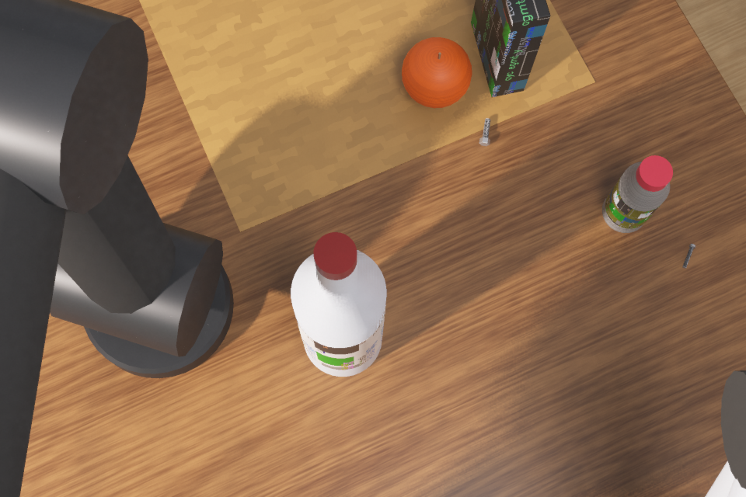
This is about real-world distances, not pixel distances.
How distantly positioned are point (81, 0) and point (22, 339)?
0.654 meters

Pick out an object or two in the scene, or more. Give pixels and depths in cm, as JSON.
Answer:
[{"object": "bolt", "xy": [486, 133], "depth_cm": 105.3}, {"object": "bottle", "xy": [638, 194], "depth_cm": 94.7}]

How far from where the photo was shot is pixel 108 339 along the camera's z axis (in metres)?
0.963

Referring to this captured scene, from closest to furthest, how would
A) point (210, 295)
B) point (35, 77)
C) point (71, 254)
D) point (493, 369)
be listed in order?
point (35, 77)
point (71, 254)
point (210, 295)
point (493, 369)

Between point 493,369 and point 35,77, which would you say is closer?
point 35,77

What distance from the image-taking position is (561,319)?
1.009m

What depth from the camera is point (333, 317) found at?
789 mm

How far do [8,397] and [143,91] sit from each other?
0.186 meters

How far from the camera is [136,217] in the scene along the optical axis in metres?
0.710

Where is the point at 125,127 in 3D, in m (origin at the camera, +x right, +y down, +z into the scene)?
(-0.139, -0.068, 0.583)

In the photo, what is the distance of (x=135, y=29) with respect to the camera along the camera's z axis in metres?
0.552

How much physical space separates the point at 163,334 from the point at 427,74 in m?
0.365

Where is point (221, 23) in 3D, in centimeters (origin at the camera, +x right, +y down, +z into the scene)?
(-16.0, -23.7, 109.2)

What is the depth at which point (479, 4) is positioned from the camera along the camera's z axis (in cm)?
103.4

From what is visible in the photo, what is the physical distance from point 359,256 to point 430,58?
0.945ft

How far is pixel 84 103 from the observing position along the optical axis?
0.514 meters

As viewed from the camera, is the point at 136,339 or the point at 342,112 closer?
the point at 136,339

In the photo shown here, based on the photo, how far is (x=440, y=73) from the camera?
101.0cm
